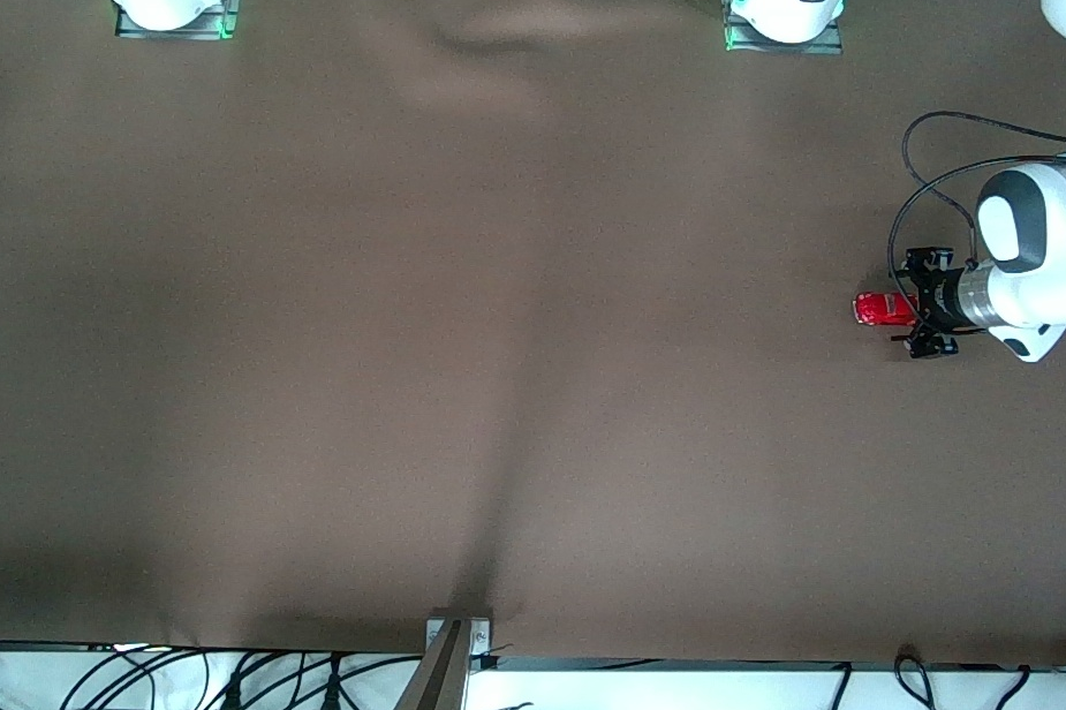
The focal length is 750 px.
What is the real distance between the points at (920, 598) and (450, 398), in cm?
66.7
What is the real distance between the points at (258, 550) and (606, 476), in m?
0.476
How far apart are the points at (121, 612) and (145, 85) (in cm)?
79.8
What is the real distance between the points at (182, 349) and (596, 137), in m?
0.704
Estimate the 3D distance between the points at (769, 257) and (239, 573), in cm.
87.3
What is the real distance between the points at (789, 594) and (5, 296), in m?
1.177
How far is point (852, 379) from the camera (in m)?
1.067
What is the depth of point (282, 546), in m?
0.994
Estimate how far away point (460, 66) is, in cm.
121.6
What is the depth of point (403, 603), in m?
0.975
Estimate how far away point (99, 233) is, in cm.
114.1
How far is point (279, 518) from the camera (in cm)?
100.8
